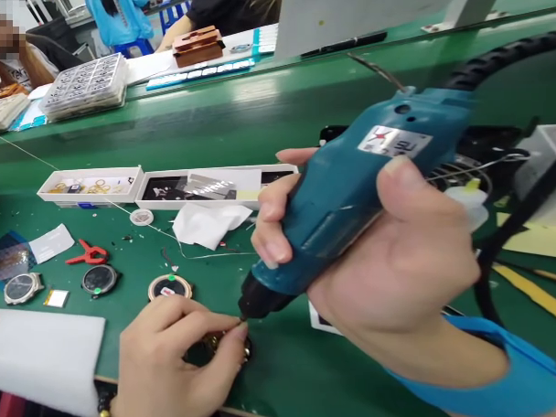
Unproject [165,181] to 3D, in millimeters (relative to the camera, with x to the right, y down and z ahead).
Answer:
(-151, -50, 430)

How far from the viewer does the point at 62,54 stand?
2.736 ft

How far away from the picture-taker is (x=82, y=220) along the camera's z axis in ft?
1.23

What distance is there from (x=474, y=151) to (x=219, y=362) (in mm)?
294

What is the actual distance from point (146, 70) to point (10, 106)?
46.2cm

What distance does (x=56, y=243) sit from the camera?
342mm

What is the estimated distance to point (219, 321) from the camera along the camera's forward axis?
0.827 ft

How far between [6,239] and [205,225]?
330 millimetres

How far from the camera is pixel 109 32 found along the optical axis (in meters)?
1.78

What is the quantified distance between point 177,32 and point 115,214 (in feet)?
3.08

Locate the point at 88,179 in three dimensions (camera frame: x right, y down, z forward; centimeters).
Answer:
(-28.4, -5.8, 41.0)

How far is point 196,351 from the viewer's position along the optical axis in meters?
0.28

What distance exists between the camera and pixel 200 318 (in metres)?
0.24

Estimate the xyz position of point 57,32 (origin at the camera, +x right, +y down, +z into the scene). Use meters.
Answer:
(-1.474, -1.825, 1.586)

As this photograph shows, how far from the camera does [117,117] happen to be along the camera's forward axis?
2.118 feet

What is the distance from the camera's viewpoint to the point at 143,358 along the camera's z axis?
21.1cm
